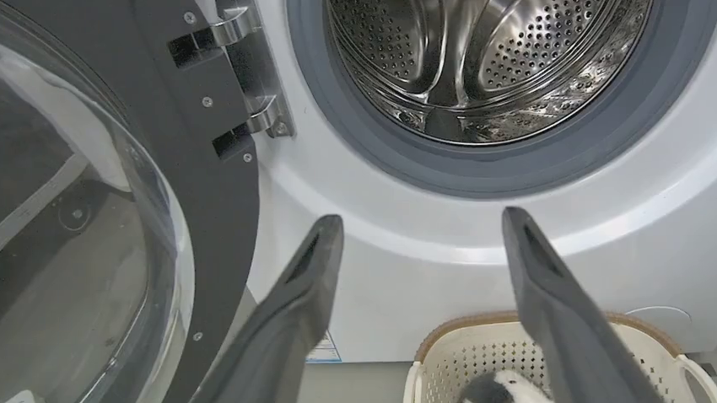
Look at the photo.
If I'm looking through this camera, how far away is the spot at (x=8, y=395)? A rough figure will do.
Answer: 12 inches.
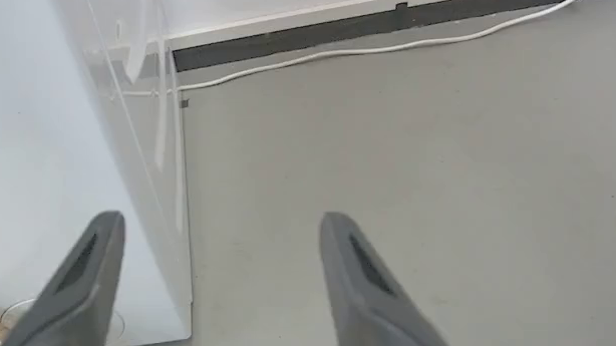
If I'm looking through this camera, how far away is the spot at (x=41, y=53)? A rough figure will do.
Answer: 9 inches.
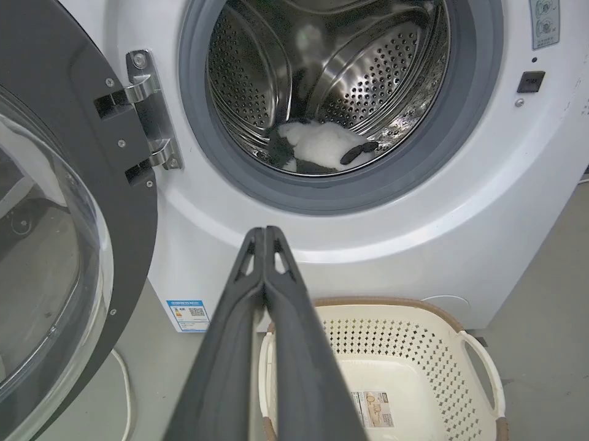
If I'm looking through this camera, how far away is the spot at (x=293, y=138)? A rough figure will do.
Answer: 23 inches.
